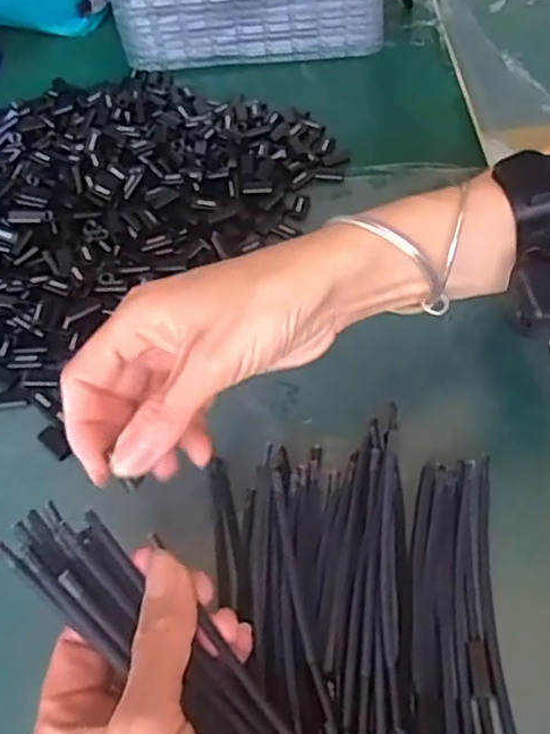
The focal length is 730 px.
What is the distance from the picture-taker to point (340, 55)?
56.4 centimetres

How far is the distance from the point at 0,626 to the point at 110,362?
0.409ft

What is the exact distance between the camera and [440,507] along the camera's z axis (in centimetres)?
34.9

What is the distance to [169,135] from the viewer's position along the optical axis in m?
0.494

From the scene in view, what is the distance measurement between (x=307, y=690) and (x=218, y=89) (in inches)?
16.94

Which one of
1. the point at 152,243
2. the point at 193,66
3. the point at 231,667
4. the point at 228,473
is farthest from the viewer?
the point at 193,66

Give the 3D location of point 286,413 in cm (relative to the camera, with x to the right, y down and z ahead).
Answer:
(0.7, 2.0, 39.1)

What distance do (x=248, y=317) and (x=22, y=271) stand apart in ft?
0.682

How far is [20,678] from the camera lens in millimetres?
346

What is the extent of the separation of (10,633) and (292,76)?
16.86 inches

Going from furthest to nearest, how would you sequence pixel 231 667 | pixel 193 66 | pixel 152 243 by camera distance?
1. pixel 193 66
2. pixel 152 243
3. pixel 231 667

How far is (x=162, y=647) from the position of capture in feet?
0.880

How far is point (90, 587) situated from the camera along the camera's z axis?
0.287 m

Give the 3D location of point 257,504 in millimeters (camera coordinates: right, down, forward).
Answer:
(-6, 57, 347)

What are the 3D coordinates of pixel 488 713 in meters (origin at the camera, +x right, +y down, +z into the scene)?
(0.084, 0.129, 0.309)

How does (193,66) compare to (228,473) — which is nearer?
(228,473)

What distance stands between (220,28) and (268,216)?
0.195 metres

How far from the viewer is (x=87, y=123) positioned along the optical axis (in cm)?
50.7

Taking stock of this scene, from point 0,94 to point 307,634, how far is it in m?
0.532

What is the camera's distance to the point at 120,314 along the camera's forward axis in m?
0.318

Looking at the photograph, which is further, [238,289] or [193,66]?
[193,66]

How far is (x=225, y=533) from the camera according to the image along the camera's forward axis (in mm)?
364
